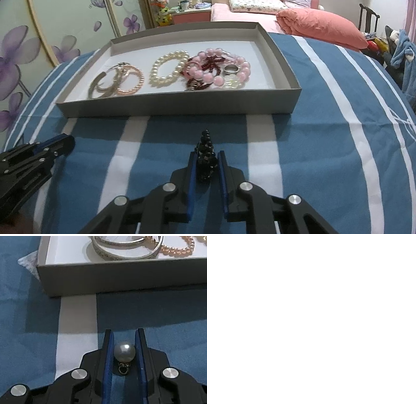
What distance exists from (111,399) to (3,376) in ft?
0.238

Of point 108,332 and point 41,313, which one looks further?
point 41,313

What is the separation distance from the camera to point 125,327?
0.446 ft

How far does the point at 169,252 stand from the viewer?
0.548 feet

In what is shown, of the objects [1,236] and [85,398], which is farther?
[1,236]

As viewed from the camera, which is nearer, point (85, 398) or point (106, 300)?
point (85, 398)

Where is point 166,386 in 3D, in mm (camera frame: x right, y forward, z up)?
(25, 76, -28)

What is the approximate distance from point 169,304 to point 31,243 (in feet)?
0.484

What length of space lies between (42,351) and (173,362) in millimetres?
85

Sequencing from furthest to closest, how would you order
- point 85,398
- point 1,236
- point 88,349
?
point 1,236 > point 88,349 > point 85,398

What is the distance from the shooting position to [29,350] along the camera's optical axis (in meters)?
0.129

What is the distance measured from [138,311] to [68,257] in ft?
0.266

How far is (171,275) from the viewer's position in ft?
0.445

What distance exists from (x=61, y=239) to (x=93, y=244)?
3.9 centimetres

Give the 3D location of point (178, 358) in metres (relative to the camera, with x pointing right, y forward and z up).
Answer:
(0.048, 0.123, -0.027)

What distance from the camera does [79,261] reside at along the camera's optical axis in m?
0.168

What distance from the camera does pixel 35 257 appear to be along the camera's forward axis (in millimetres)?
174

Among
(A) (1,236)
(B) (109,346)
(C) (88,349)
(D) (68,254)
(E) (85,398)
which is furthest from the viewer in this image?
(A) (1,236)

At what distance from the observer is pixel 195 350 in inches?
4.89

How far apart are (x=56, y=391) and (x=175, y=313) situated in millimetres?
102

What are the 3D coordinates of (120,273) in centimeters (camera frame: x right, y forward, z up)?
(1.1, 13.0, 3.1)

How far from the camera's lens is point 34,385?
0.383 feet

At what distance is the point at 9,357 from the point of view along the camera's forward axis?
4.98 inches
